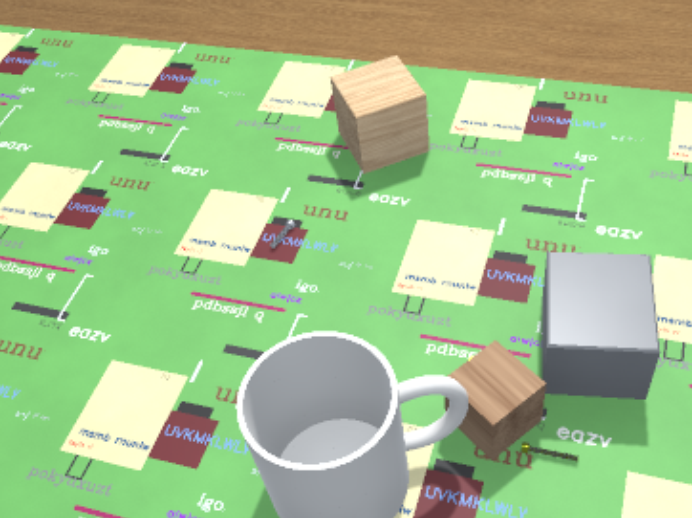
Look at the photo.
### Camera-to-mug at column 331, row 419 range?
Somewhere near 19.1 inches.

### Less than 30 inches from the camera: is that where the point at column 33, row 381 is? Yes or no?
Yes

### So which is further, the point at column 576, row 90 or the block at column 497, row 398?
Farther: the point at column 576, row 90

### What's the depth of the point at column 605, row 394 in this frame?
18.6 inches or so.

### Looking at this photo, what's the depth of the point at column 318, row 497?
It's 15.5 inches away.

### Along the camera's optical axis, how much farther is the point at column 469, row 268 than the bolt at column 545, row 452?
Around 3.9 inches deeper.

### Distance between the bolt at column 545, row 452 and the point at column 532, row 452 please
Looks like 0.3 inches.

### Distance between the mug at column 331, row 419 and the block at column 497, row 398 please
I get 4.0 inches.

